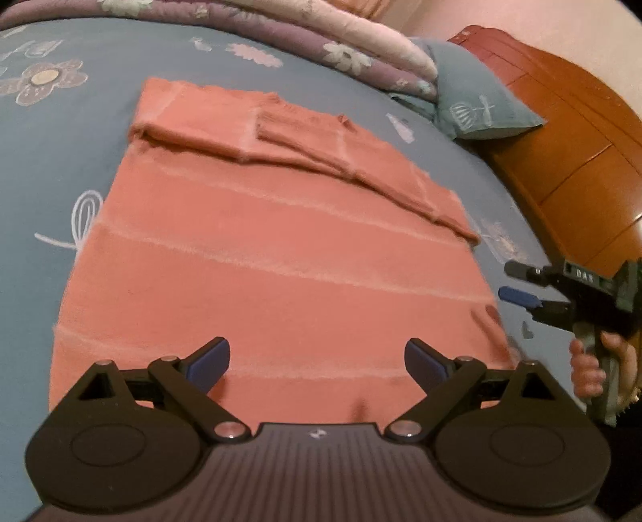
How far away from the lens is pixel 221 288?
8.11 inches

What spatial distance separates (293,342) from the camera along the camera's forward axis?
208 mm

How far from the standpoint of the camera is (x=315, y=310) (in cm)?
23.3

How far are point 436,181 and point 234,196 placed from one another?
437mm

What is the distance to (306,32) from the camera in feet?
2.189

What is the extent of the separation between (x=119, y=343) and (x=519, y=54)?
1631 mm

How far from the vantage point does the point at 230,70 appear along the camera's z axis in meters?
0.446

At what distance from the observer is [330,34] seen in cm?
69.3

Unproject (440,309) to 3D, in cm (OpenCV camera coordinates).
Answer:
(13.4, 4.1, 30.7)

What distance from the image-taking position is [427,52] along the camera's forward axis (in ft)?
2.893

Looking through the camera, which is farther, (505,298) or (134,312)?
(505,298)

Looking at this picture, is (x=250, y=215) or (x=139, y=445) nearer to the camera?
(x=139, y=445)

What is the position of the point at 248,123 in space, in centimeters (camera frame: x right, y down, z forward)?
(-8.8, -18.8, 33.8)

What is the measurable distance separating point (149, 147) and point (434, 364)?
0.298 metres

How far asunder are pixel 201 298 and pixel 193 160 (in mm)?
153

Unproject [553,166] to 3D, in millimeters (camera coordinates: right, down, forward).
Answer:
(783, -351, 717)

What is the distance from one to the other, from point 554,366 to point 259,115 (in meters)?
0.632

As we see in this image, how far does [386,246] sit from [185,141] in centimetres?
24.3

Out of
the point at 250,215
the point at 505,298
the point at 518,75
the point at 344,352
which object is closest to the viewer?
the point at 344,352

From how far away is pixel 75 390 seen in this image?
2.41 inches

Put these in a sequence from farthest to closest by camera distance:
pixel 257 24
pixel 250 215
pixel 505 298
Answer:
pixel 257 24 > pixel 505 298 > pixel 250 215

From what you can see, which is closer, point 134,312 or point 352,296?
point 134,312

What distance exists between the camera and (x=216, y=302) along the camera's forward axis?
19.8 cm
